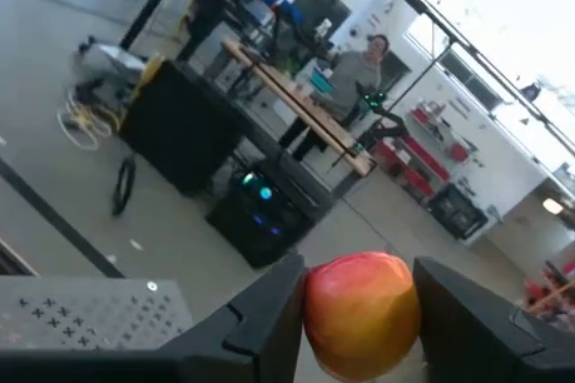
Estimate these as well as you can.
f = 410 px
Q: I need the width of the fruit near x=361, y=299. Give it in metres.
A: around 0.027 metres
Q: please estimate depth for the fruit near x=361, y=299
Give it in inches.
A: around 3.6 inches
